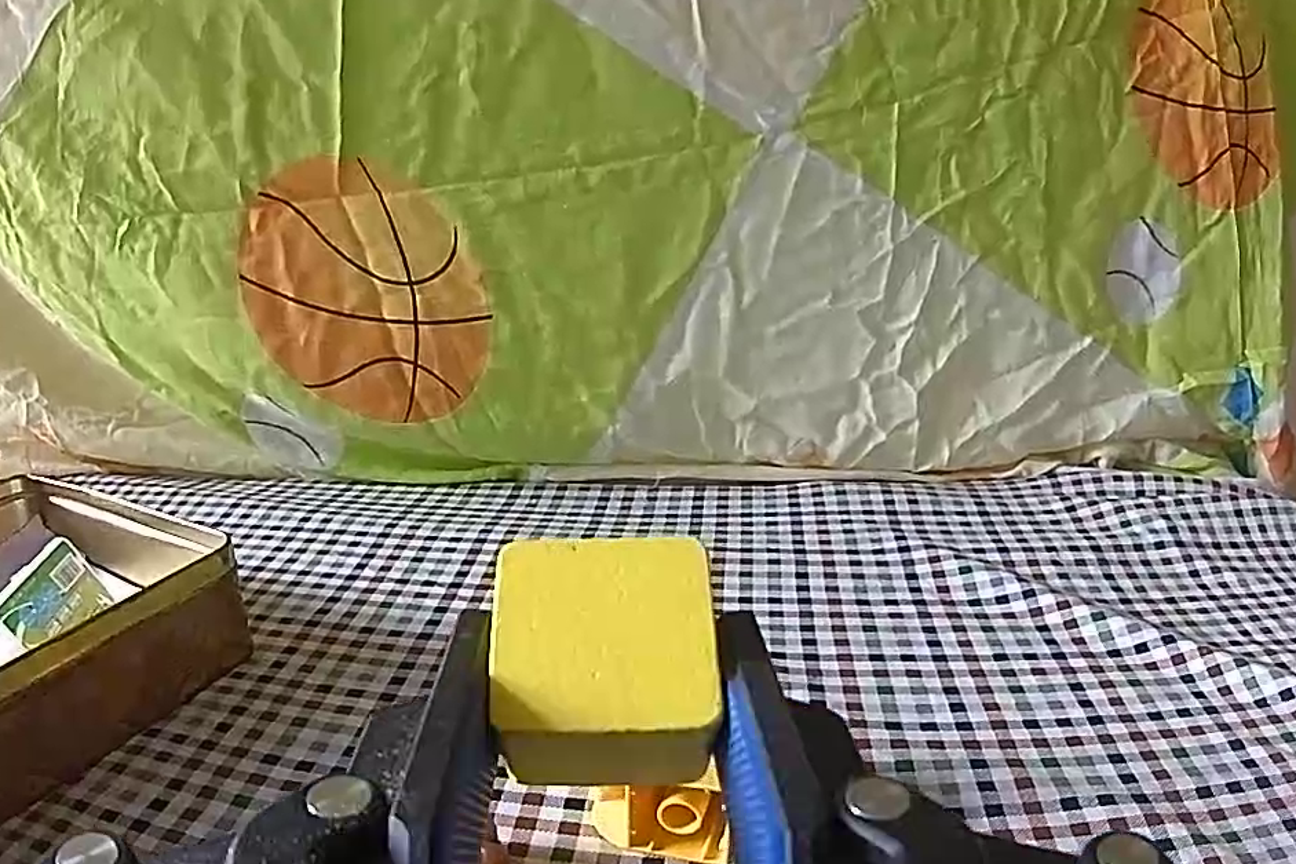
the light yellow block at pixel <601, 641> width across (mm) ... 29
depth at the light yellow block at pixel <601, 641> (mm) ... 106
